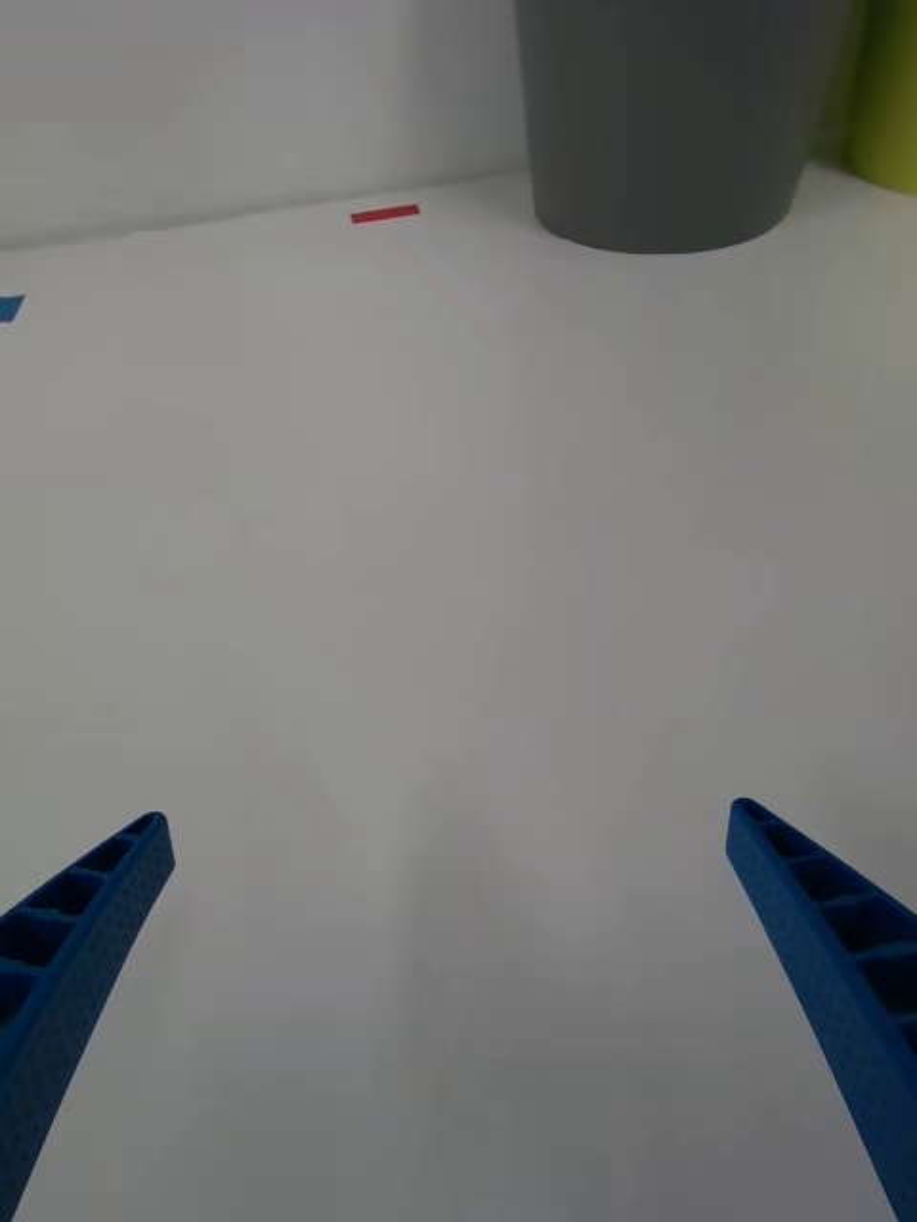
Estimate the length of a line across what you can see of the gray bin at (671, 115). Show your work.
Actual size ≈ 15.8 cm
Edge pixels: (526, 126), (816, 126)
Size in pixels = 816 - 526 = 290 px
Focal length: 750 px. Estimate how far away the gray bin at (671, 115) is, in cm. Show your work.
Depth = focal length × actual size / size in pixels = 750 × 15.8 / 290 = 40.9 cm
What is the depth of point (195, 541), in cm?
28.1
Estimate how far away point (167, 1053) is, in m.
0.160
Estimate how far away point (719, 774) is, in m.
0.193
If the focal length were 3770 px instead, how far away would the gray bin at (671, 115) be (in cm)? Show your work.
Depth = focal length × actual size / size in pixels = 3770 × 15.8 / 290 = 205.4 cm
